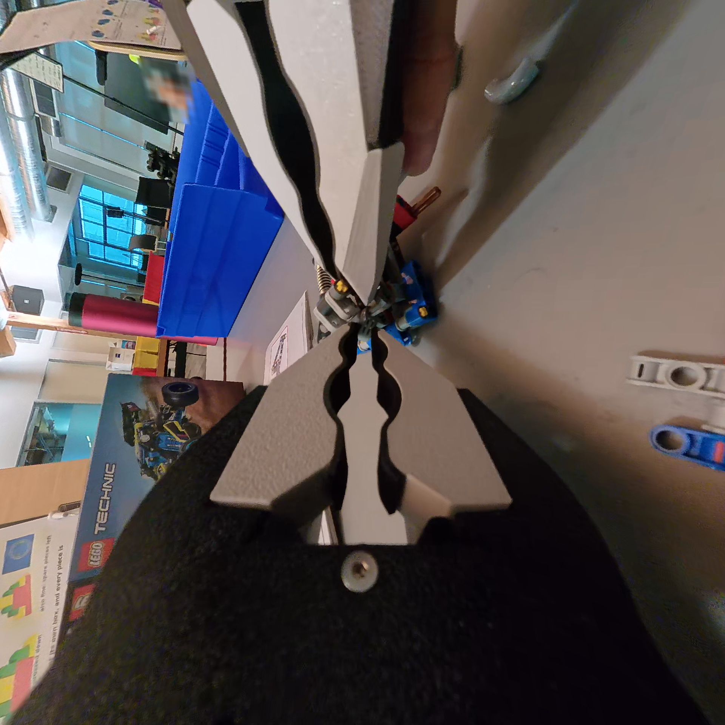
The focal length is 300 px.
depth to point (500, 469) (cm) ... 7.2
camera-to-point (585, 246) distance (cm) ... 10.2
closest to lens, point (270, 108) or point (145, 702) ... point (145, 702)
